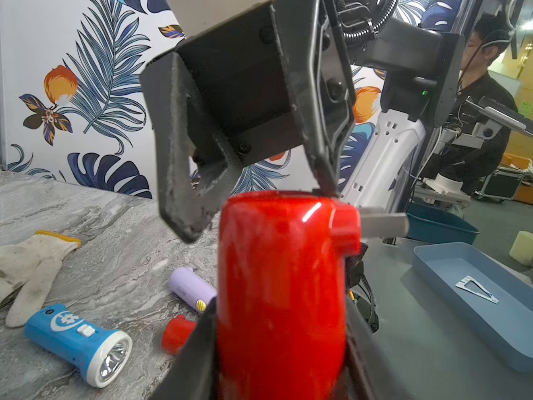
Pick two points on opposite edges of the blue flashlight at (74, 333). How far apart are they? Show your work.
Physical size ≈ 11.6 cm
Endpoints: (41, 309), (121, 369)
Size in the image = √((121 - 41)² + (369 - 309)²) = 100 px
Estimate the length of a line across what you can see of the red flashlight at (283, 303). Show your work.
Physical size ≈ 3.3 cm
Endpoints: (219, 302), (345, 305)
Size in the image = √((345 - 219)² + (305 - 302)²) = 126 px
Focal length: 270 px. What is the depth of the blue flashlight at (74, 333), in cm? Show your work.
Distance = focal length × physical size / size in the image = 270 × 11.6 / 100 = 31.3 cm
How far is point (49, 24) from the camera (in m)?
0.604
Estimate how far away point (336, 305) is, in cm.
6.9
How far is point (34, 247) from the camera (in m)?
0.408
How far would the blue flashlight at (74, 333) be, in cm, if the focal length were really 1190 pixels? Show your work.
Distance = focal length × physical size / size in the image = 1190 × 11.6 / 100 = 138.0 cm
